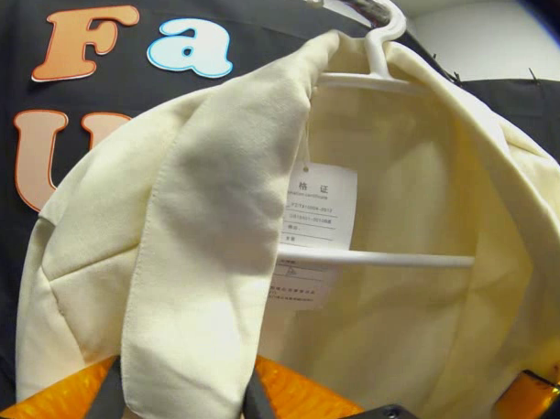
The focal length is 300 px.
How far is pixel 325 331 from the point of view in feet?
0.523

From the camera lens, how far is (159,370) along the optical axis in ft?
0.290

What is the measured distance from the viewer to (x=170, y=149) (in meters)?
0.106

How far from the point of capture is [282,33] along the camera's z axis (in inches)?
30.39

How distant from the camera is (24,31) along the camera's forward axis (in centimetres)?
44.0

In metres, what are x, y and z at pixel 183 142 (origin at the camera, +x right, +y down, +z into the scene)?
(-0.035, -0.030, 0.105)

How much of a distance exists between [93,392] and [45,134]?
28.42 inches

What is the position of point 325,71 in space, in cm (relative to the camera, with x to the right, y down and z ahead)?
(2.9, -7.8, 13.5)

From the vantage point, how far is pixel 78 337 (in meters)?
0.096

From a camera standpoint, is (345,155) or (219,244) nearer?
(219,244)

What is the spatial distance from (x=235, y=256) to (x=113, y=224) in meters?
0.054

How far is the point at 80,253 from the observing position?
0.101 m

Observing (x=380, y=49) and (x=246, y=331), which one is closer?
(x=246, y=331)

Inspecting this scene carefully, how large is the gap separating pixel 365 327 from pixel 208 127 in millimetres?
144

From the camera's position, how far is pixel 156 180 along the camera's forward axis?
0.103 m

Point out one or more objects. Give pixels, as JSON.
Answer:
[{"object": "cream jacket", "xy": [420, 322]}, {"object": "white hanger", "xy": [383, 260]}]

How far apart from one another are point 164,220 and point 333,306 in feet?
0.353

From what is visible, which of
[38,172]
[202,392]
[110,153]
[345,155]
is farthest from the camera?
[38,172]
